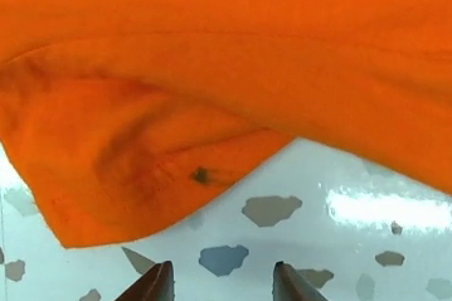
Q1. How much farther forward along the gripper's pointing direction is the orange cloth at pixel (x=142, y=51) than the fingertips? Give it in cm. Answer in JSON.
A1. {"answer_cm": 6}

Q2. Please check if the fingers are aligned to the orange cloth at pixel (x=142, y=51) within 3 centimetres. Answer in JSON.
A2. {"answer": false}

